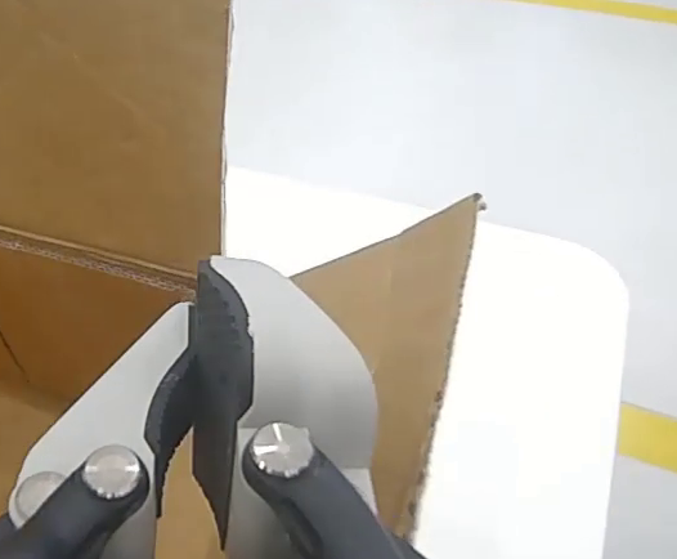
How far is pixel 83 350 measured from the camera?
322 mm

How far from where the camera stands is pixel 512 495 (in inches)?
14.56

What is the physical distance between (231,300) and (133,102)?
141mm

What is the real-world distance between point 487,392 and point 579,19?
1.874 m

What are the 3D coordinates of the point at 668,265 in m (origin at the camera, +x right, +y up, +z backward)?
(0.635, 0.022, -1.354)

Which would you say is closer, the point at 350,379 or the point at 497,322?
the point at 350,379

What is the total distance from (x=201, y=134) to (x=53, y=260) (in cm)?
10.4

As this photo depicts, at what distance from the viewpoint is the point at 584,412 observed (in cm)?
40.9

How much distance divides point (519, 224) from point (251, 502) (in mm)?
1381

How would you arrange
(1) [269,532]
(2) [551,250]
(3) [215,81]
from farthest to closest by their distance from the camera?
(2) [551,250]
(3) [215,81]
(1) [269,532]

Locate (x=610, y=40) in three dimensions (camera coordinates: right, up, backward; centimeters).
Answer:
(74.2, 66.2, -191.2)

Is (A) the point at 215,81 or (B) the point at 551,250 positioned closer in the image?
(A) the point at 215,81

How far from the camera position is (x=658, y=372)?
3.867ft

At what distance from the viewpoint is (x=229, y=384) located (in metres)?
0.105

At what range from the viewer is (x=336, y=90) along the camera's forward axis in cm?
171.1

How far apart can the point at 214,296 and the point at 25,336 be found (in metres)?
0.271

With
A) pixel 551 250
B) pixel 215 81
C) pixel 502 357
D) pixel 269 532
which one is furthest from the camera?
pixel 551 250

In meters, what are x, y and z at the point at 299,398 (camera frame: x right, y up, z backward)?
(-0.007, -0.019, -0.099)

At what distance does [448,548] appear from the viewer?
0.347 meters

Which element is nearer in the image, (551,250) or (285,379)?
(285,379)

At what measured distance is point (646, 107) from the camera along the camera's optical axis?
1707 millimetres

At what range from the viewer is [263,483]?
8.0 cm

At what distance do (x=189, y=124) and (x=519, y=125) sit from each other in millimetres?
1530
